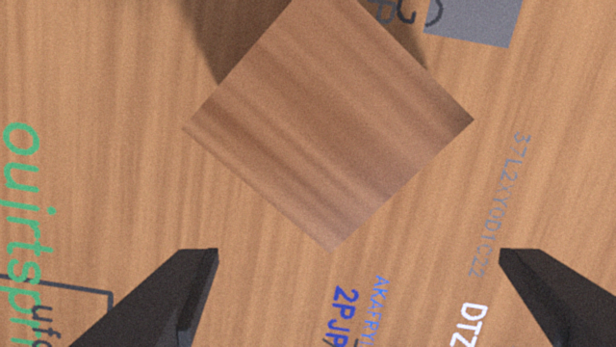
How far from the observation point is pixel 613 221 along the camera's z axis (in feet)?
0.543

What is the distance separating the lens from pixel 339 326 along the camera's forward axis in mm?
182

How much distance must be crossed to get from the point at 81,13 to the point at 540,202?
0.149 meters

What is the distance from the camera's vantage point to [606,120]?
15.4cm

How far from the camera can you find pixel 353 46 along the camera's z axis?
10.5 cm

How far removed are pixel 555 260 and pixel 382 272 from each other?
0.238 feet

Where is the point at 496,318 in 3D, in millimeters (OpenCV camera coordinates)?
(65, 50, 179)

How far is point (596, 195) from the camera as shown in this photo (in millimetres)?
163

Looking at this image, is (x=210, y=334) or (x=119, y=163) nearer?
(x=119, y=163)

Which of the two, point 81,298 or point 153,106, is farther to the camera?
point 81,298

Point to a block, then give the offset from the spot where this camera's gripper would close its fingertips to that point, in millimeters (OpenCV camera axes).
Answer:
[327, 118], offset (-7, -30, -7)

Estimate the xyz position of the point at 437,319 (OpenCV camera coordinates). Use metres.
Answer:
(0.045, 0.051, 0.180)

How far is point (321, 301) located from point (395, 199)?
45 mm

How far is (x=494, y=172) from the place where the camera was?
16.1 cm

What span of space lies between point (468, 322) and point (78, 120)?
0.145 meters

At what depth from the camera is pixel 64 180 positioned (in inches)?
6.47

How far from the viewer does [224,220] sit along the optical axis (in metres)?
0.168
